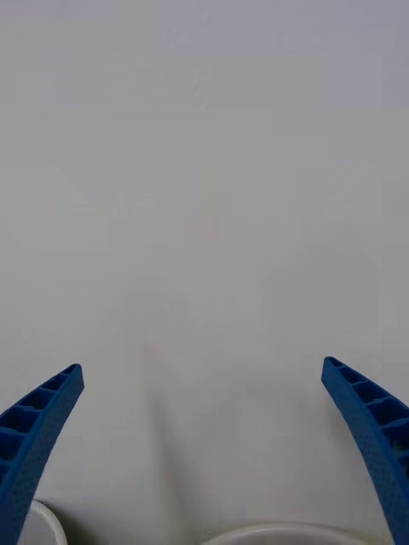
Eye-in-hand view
I'm trying to figure out if the point at (107, 533) or the point at (284, 508) is closer to the camera. Which? The point at (284, 508), by the look of it.
For this image, determine the depth of the point at (227, 461). In centimeters, please. Maybe 21.6 centimetres.
What depth does the camera see the point at (66, 461) at in centimeters? Roughly 24.4 centimetres.
Compute the depth of the point at (182, 443) in camera coordinates. In centimeters, please. Depth: 22.1 centimetres.
